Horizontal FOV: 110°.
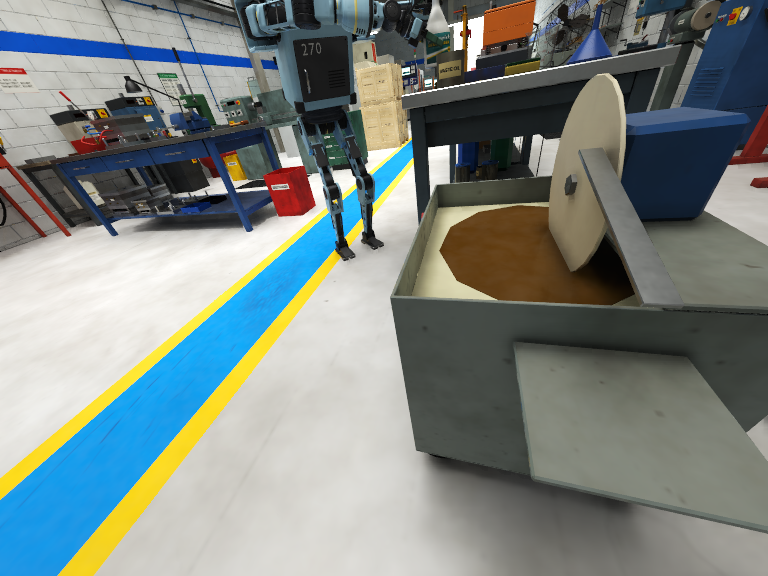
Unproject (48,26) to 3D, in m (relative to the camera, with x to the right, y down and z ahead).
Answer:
(-4.635, -3.612, 3.722)

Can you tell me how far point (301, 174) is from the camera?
274.3cm

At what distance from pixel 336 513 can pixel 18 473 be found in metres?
1.140

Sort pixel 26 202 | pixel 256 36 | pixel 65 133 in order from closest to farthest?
pixel 256 36, pixel 26 202, pixel 65 133

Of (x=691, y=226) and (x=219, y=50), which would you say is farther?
(x=219, y=50)

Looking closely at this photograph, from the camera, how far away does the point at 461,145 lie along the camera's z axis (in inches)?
89.22

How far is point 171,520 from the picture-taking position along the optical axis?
2.414 feet

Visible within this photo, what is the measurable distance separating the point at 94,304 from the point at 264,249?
1.153 metres

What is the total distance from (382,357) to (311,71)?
4.521ft

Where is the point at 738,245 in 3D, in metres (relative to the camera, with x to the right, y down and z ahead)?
(0.492, -0.059, 0.374)

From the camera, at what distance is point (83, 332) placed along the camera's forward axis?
1.580 metres

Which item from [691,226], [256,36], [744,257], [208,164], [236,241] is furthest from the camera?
[208,164]

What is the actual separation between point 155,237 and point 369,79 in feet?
15.118

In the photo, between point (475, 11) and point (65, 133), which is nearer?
point (65, 133)

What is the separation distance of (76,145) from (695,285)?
183.75 inches

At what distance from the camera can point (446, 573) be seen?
1.901ft

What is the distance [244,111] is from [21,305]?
386.5cm

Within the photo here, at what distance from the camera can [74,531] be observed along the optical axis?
29.46 inches

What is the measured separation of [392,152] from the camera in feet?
17.138

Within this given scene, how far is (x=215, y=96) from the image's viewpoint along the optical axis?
241.99 inches

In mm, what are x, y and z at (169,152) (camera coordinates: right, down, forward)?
(-1850, -1169, 2324)

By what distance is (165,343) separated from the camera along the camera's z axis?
1378 mm

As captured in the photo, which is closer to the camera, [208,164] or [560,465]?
[560,465]
